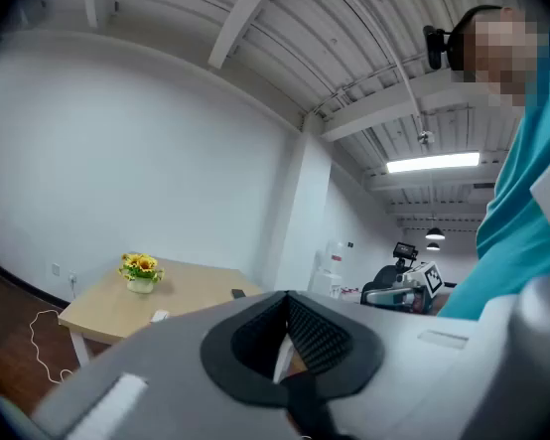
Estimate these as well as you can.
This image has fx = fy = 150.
Q: Depth comparison between the point at (343, 281) and the point at (327, 202): which is farther?
A: The point at (343, 281).
Q: How far does the camera sit from the point at (148, 199)? A rough figure will do.
A: 1.0 meters.
Q: Estimate the distance between the camera and the point at (354, 102). A rough figure will do.
A: 1.4 meters.
Q: what depth is the point at (197, 171) at
A rough figure will do.
A: 1.3 meters.
